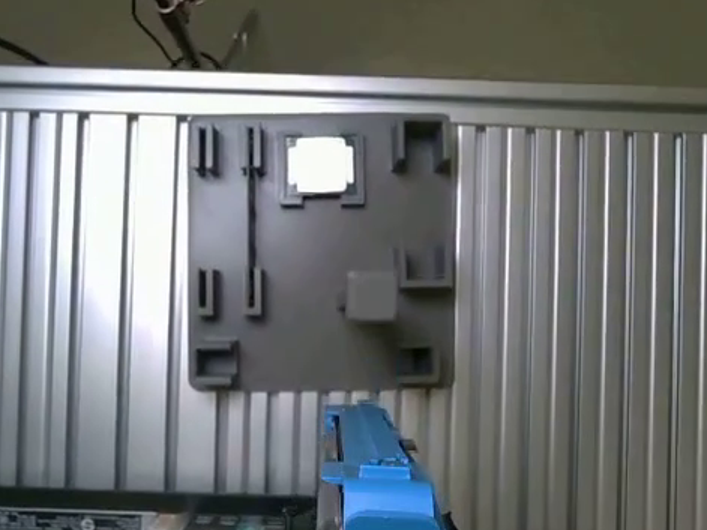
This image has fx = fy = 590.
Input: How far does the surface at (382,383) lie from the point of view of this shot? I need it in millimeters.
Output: Approximately 460 millimeters.
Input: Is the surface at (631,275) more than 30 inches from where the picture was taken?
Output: Nope.
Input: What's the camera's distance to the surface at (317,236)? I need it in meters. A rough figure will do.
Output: Approximately 0.46 meters.
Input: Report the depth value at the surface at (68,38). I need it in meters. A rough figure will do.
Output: Approximately 1.33 meters.
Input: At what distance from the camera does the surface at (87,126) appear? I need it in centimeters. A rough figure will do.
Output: Approximately 47 centimeters.
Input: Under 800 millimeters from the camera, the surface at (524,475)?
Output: Yep.
